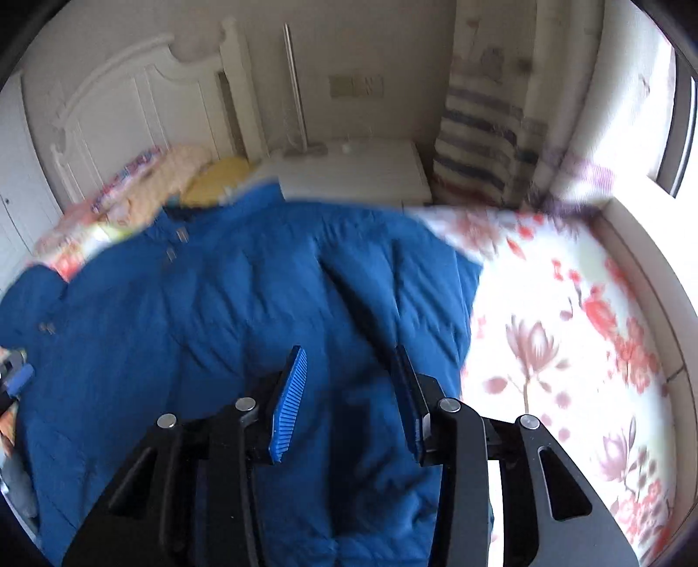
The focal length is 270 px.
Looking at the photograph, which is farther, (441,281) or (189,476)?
(441,281)

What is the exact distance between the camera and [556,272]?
0.688ft

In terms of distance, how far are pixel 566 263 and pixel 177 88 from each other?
1218 millimetres

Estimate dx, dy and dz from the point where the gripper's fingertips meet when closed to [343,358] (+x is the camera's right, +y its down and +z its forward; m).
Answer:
(-0.005, 0.001, 0.011)

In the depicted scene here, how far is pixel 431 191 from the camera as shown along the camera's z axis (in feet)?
2.145

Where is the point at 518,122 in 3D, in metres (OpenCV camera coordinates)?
(0.333, -0.328, 0.380)

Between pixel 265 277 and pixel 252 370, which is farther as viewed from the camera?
pixel 265 277

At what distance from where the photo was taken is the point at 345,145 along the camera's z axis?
807 millimetres

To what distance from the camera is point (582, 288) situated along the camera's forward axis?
0.193 meters

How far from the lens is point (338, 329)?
152 mm

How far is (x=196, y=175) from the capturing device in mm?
782

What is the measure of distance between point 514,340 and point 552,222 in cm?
17.9

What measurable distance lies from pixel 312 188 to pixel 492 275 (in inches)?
20.92

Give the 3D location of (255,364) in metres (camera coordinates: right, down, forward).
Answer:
(-0.052, 0.042, 0.136)

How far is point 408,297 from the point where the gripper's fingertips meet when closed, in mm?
52

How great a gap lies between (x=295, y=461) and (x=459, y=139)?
0.676m

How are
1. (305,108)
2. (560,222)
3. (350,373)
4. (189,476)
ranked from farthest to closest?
(305,108) > (560,222) > (350,373) > (189,476)

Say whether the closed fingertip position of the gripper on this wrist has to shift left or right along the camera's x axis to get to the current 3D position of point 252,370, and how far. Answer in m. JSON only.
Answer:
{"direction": "left", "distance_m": 0.054}

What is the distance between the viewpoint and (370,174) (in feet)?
2.155

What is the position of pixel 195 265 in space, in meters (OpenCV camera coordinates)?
(-0.135, -0.019, 0.205)

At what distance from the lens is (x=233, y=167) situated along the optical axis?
2.652 ft

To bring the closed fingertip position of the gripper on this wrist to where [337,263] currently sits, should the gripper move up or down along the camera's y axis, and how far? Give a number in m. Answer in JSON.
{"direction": "up", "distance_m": 0.053}

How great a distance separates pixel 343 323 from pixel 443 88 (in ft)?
2.989

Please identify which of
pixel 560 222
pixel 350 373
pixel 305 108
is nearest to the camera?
pixel 350 373

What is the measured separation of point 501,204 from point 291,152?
68.3 cm

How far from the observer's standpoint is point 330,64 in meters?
0.647

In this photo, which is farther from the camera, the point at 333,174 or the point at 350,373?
the point at 333,174
